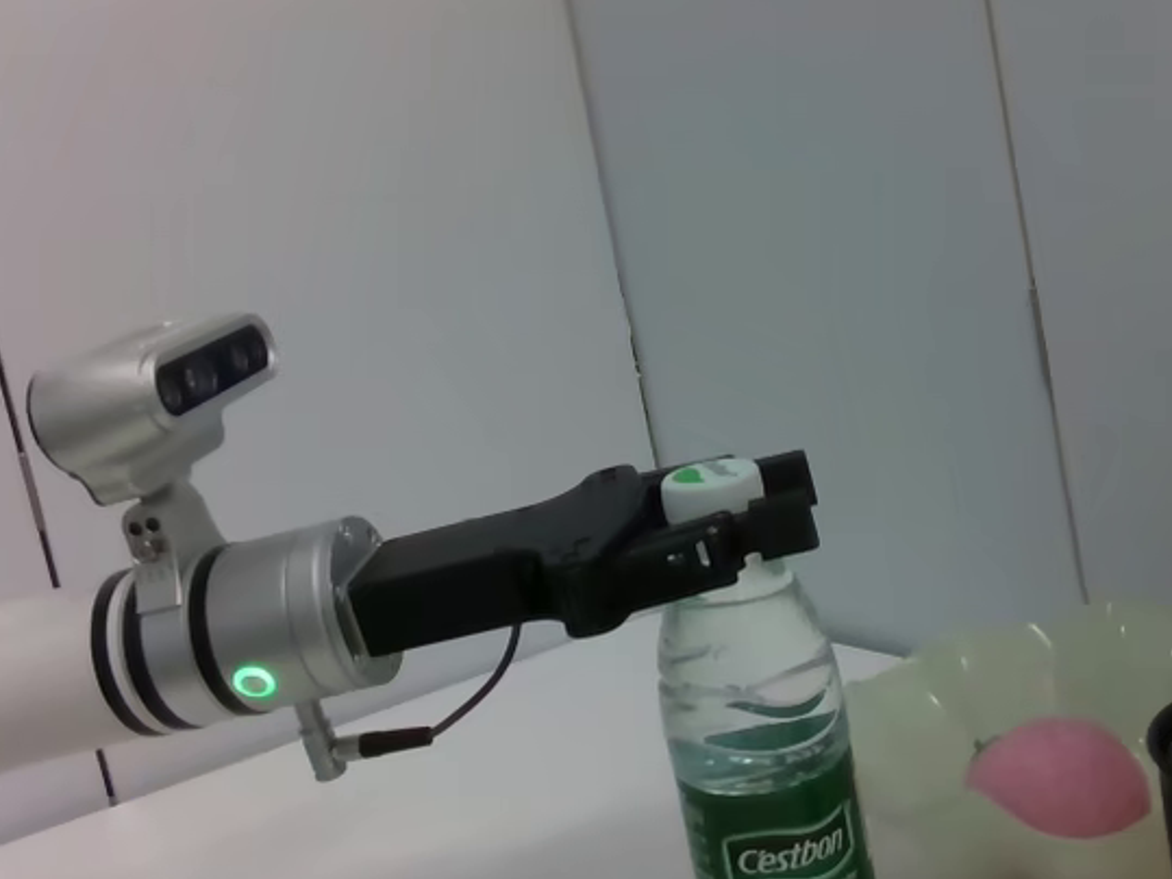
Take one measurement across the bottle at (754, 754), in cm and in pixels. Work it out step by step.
Real size ≈ 5.7 cm
Opposite edges: (675, 768), (847, 738)
Apparent size = √((847 - 675)² + (768 - 738)²) = 175 px
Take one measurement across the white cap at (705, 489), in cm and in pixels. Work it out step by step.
Real size ≈ 3.3 cm
Opposite edges: (661, 497), (761, 480)
Apparent size = √((761 - 661)² + (497 - 480)²) = 101 px
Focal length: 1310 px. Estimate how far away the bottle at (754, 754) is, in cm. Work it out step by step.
Distance = focal length × real size / apparent size = 1310 × 5.7 / 175 = 42.7 cm
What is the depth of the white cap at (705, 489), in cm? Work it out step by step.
Distance = focal length × real size / apparent size = 1310 × 3.3 / 101 = 42.8 cm
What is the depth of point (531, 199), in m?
0.91
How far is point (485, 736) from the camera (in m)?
0.77
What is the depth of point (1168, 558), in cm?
59.6
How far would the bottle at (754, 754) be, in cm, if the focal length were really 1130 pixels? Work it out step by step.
Distance = focal length × real size / apparent size = 1130 × 5.7 / 175 = 36.8 cm
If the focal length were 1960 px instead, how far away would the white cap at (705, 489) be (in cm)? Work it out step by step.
Distance = focal length × real size / apparent size = 1960 × 3.3 / 101 = 64.0 cm
